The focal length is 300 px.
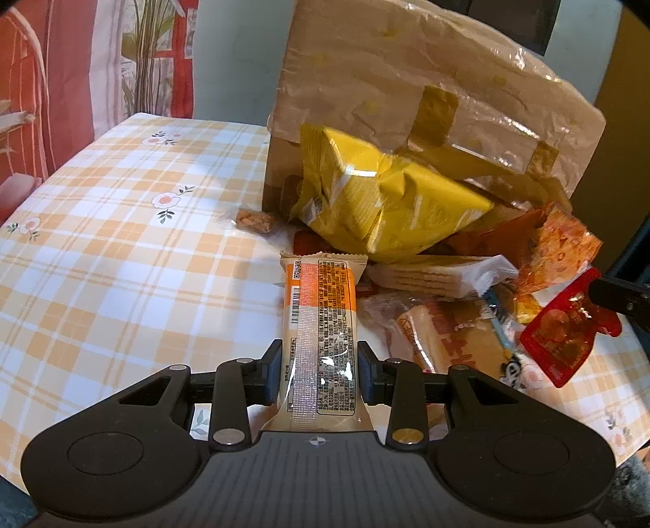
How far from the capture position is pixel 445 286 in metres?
0.181

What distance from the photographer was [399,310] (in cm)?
19.6

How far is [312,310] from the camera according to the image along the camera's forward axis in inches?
5.93

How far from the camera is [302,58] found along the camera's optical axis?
17.6 centimetres

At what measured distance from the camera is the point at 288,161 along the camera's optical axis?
23.8 centimetres

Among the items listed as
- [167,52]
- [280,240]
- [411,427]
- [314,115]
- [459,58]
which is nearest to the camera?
[411,427]

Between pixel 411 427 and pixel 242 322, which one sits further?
pixel 242 322

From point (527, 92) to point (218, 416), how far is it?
26.9 cm

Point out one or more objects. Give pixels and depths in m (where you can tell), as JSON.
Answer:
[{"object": "small red sachet", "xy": [560, 337]}, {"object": "orange crisp bag", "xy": [564, 247], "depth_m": 0.178}, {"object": "pale bread roll", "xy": [422, 337], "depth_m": 0.171}, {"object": "big yellow crisp bag", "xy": [377, 195], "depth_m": 0.170}, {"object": "yellow checked cloth", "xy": [121, 227], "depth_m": 0.232}]

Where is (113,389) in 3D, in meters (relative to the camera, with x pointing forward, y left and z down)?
(0.141, 0.122, 0.067)

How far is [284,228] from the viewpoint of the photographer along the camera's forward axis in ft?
0.894

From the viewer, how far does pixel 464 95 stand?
0.577 feet

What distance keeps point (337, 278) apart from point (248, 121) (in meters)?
1.259

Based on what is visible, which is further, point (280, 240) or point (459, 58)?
point (280, 240)

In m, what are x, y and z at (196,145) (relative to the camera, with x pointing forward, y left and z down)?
(0.370, 0.170, -0.181)

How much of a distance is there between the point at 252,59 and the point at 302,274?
3.949 feet

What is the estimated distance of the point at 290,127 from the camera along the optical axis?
21.6cm

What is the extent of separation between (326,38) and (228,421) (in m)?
0.224
